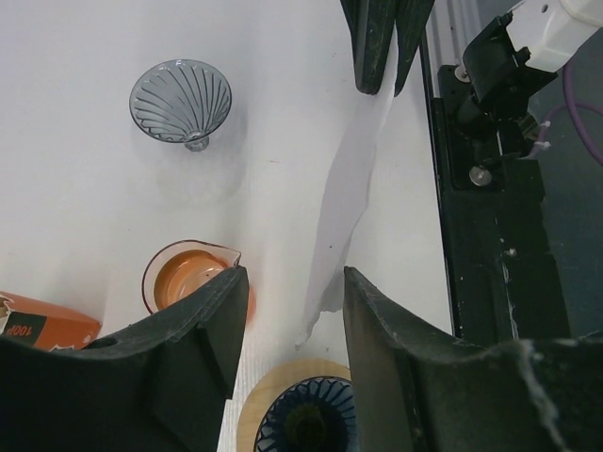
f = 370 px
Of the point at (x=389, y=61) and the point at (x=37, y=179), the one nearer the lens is the point at (x=389, y=61).
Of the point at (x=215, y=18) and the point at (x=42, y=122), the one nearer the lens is the point at (x=42, y=122).
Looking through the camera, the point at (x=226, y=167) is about 0.468 m away.
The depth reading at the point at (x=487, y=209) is 0.469 m.
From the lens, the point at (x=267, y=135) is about 0.486 m away.
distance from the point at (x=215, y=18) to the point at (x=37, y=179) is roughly 0.334 m
